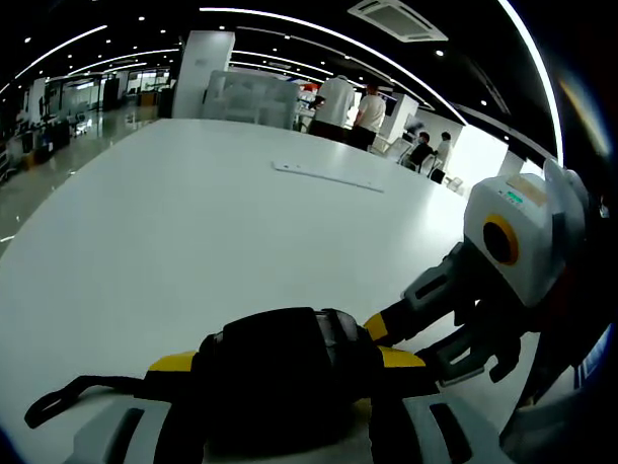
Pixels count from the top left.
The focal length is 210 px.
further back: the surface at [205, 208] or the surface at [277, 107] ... The surface at [277, 107]
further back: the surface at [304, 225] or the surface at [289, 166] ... The surface at [289, 166]
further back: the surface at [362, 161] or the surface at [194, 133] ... The surface at [362, 161]
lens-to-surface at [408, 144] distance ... 3078 millimetres
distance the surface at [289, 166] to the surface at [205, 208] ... 262 millimetres
